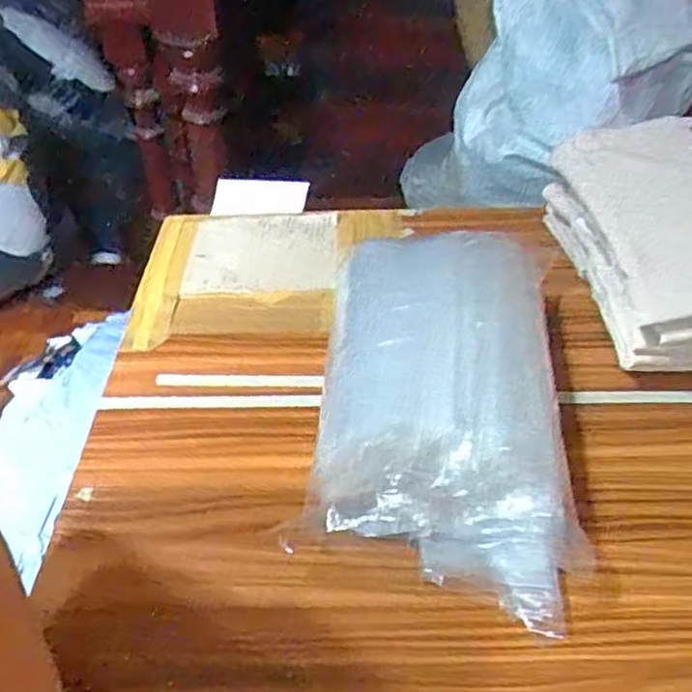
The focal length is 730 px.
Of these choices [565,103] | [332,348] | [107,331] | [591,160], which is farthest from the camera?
[565,103]

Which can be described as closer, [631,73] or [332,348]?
[332,348]

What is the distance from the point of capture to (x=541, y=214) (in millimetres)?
795

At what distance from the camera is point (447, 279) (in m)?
0.59

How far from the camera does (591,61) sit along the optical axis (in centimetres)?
128.9

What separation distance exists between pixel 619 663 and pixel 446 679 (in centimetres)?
10.6

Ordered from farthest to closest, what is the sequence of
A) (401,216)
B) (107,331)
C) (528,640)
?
(107,331) → (401,216) → (528,640)

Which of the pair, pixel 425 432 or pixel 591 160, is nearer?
pixel 425 432

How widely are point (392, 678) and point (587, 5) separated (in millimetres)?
1193

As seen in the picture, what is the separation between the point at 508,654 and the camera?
1.459 ft

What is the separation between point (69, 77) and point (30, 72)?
187 mm

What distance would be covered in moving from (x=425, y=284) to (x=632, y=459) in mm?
210

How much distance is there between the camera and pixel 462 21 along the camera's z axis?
182.6 cm

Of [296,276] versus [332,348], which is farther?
[296,276]

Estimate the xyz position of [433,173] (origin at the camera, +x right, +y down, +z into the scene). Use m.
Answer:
(0.213, -0.419, 1.763)

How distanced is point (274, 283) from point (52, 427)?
475 millimetres

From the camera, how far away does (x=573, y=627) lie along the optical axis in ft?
1.50

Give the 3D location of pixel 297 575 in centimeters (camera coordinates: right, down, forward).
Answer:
(-3.3, 15.4, 48.7)

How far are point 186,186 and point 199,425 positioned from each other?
1631mm

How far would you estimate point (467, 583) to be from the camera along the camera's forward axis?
47.4 centimetres

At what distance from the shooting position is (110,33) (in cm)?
147.9

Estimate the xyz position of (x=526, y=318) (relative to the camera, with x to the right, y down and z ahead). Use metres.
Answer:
(0.132, -0.020, 0.532)

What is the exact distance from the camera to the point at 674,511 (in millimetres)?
515
